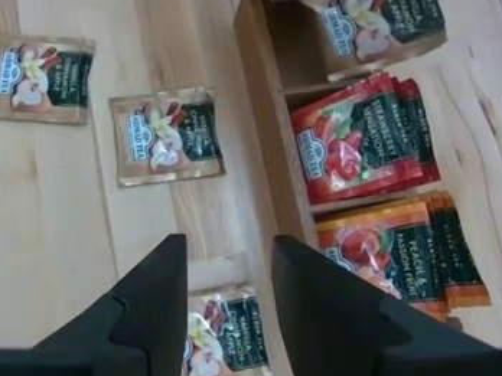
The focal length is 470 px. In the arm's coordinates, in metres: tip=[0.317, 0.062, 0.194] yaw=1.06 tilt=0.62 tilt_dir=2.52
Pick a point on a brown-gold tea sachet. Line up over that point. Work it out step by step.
Brown-gold tea sachet: at (227, 363)
Going straight down, the gripper lands at: (175, 277)
Error right in the image ~ 0.033 m
Error up in the image ~ -0.053 m
Image right, in the arm's axes = (cos(yaw), sin(yaw)) = (cos(1.06), sin(1.06)) = (0.489, 0.872)
Image up, in the arm's axes = (-sin(yaw), cos(yaw)) = (-0.872, 0.489)
Move = error right * image right + error up * image up = 0.033 * (0.489, 0.872) + (-0.053) * (-0.872, 0.489) = (0.062, 0.003) m
Goal = tip + move = (0.317, 0.062) + (0.062, 0.003) = (0.379, 0.065) m
Length of the move = sqrt(0.062**2 + 0.003**2) = 0.062 m
Lined up before moving (within 0.02 m)? 0.062 >= 0.02, so no
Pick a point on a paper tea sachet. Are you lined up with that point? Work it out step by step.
Paper tea sachet: at (41, 65)
Going straight down, the gripper lands at: (175, 277)
Error right in the image ~ -0.097 m
Error up in the image ~ 0.147 m
Image right, in the arm's axes = (cos(yaw), sin(yaw)) = (cos(1.06), sin(1.06)) = (0.489, 0.872)
Image up, in the arm's axes = (-sin(yaw), cos(yaw)) = (-0.872, 0.489)
Move = error right * image right + error up * image up = -0.097 * (0.489, 0.872) + 0.147 * (-0.872, 0.489) = (-0.176, -0.013) m
Goal = tip + move = (0.317, 0.062) + (-0.176, -0.013) = (0.141, 0.049) m
Length of the move = sqrt((-0.176)**2 + (-0.013)**2) = 0.176 m
Lined up (within 0.02 m)? 0.176 >= 0.02, so no
